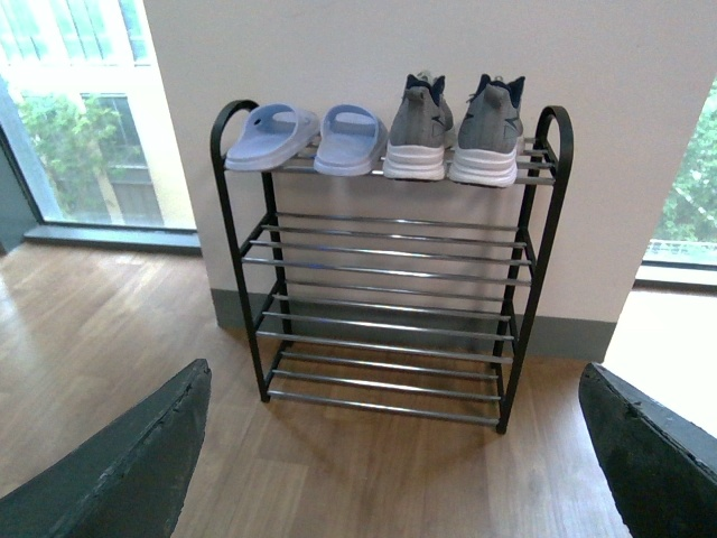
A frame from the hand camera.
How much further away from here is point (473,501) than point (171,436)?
That's about 652 mm.
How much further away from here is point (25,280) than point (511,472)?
That's about 628 mm.
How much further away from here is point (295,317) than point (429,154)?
That's about 466 mm.
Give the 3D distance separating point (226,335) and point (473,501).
Close to 691 mm.
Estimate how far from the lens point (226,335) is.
Close to 1127 mm.
